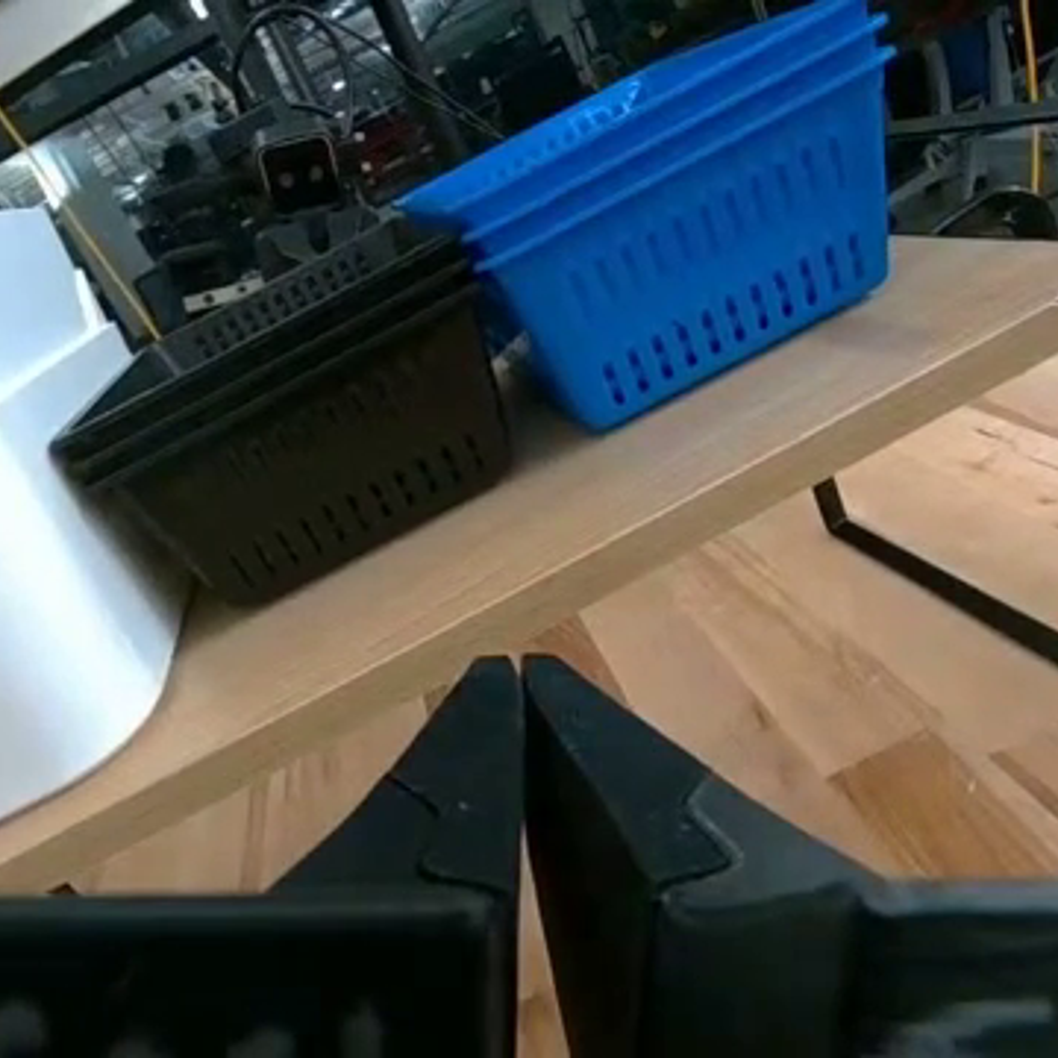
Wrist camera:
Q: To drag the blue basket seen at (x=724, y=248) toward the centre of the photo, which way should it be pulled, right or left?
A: Left
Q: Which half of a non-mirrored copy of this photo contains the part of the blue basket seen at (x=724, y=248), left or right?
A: Right
